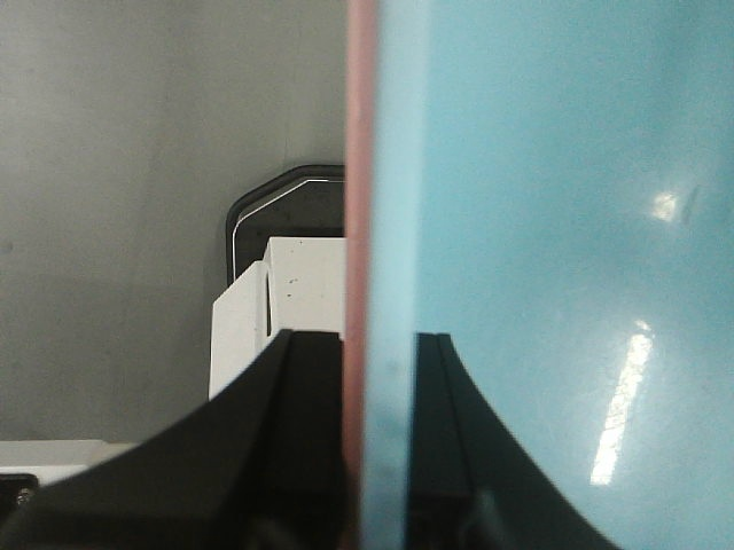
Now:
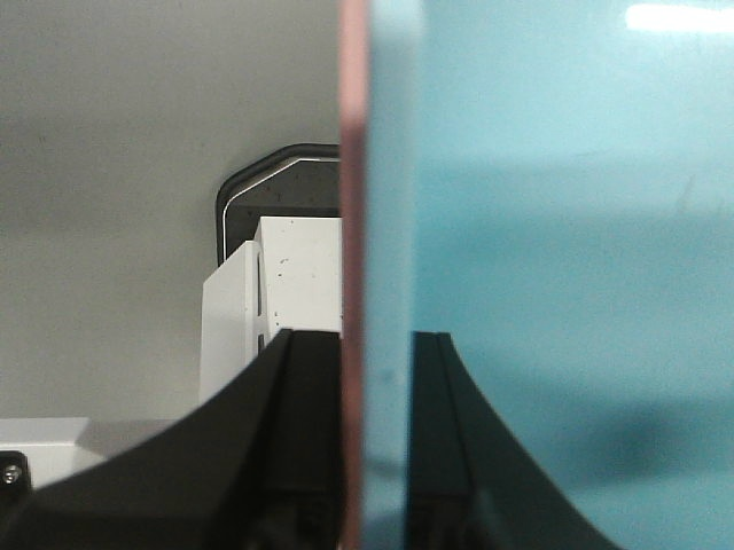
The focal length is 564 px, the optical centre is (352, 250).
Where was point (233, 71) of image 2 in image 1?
[242, 96]
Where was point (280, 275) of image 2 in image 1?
[289, 295]
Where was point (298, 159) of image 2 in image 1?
[307, 180]
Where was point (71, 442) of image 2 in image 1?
[82, 464]
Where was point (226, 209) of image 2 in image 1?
[236, 229]
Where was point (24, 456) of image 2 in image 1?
[36, 478]
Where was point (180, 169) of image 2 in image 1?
[191, 191]
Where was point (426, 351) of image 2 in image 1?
on the gripper
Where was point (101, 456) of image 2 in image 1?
hidden
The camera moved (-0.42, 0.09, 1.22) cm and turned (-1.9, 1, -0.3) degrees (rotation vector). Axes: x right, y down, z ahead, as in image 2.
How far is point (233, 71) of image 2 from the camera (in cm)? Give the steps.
In image 1: (242, 96)
Lens distortion: small
Corrected for the turn = (242, 96) rotated by (1.9, -1, 0.3) degrees = (231, 75)
Parallax in y = 75 - 71 = 4 px, too small to triangulate
Depth by eye: about 91.9 cm
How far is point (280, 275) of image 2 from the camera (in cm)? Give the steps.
In image 1: (289, 295)
Lens distortion: small
Corrected for the turn = (289, 295) rotated by (1.9, -1, 0.3) degrees = (279, 276)
Parallax in x = 279 - 280 = -1 px, too small to triangulate
Depth by eye: about 82.7 cm
